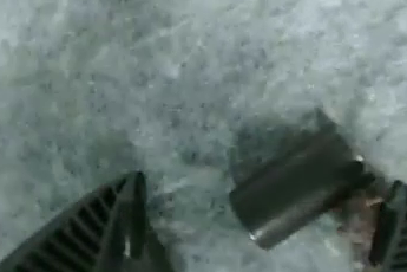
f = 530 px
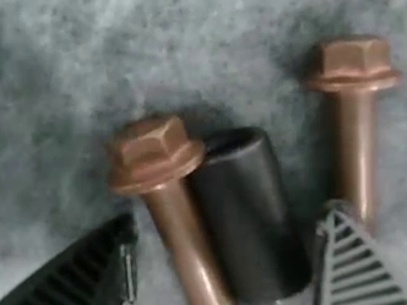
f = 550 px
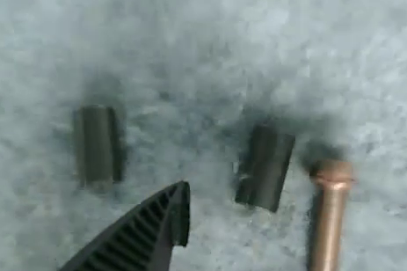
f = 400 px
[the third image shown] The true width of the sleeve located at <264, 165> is 2.0 cm.
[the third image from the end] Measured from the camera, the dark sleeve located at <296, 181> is 12.8 cm away.
